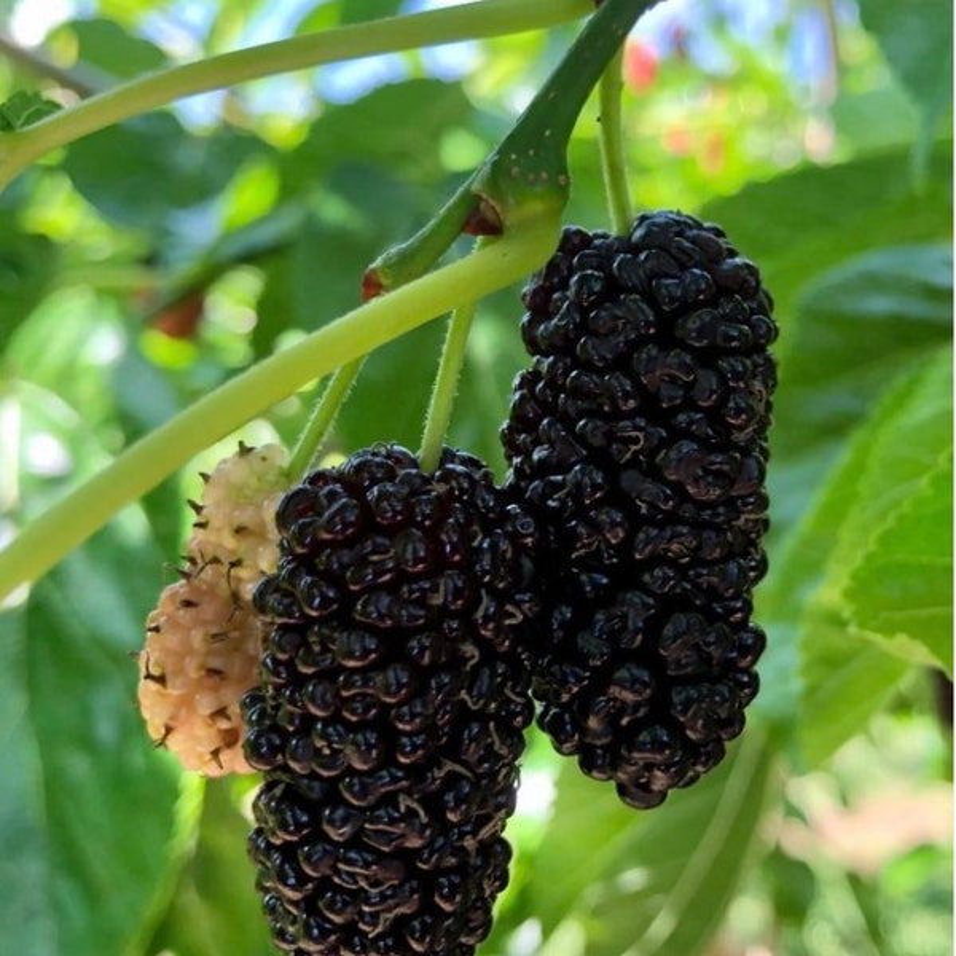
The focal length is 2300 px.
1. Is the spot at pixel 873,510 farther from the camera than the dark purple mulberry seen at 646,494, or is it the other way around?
spot at pixel 873,510
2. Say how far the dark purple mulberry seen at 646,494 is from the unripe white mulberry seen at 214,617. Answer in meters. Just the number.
0.025
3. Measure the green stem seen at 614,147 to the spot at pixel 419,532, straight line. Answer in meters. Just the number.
0.027
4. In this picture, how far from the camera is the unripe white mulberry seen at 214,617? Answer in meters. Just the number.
0.128
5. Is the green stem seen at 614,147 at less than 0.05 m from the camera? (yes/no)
no
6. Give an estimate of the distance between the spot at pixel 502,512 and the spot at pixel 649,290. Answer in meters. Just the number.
0.015
